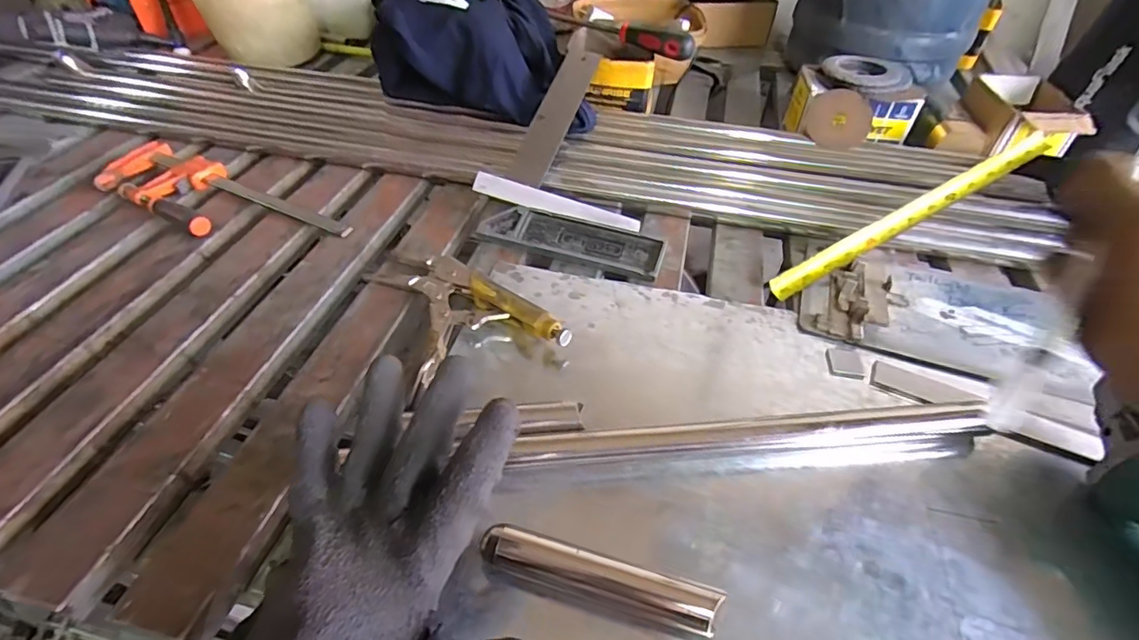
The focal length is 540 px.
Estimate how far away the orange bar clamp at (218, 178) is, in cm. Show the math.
Edges: (149, 140), (344, 237)
Physical size: about 22.6 cm
Apparent size = sqrt((344 - 149)^2 + (237 - 140)^2) = 218 px
Distance from the camera = focal length * physical size / apparent size = 540 * 22.6 / 218 = 56.0 cm
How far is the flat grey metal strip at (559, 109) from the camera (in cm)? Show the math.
Edges: (587, 51), (522, 183)
Physical size: about 16.7 cm
Apparent size = sqrt((587 - 522)^2 + (183 - 51)^2) = 147 px
Distance from the camera = focal length * physical size / apparent size = 540 * 16.7 / 147 = 61.3 cm
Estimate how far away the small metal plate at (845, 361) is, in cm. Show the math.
Edges: (826, 360), (864, 366)
Physical size: about 3.2 cm
Apparent size = sqrt((864 - 826)^2 + (366 - 360)^2) = 38 px
Distance from the camera = focal length * physical size / apparent size = 540 * 3.2 / 38 = 45.5 cm
